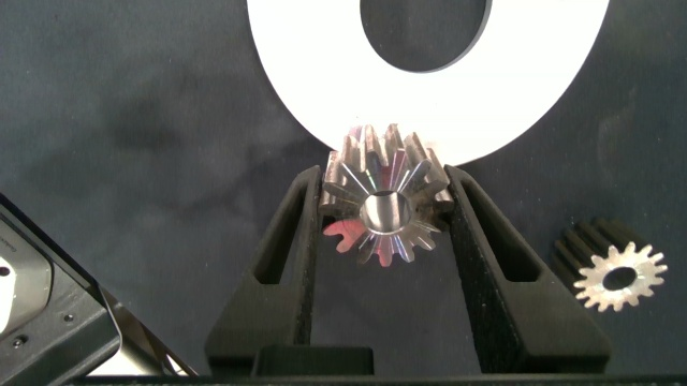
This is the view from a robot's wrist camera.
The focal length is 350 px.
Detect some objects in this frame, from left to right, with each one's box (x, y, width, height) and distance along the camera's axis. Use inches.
metal bracket: [0, 194, 195, 191], 11.5 in
white ring: [248, 0, 360, 164], 5.5 in

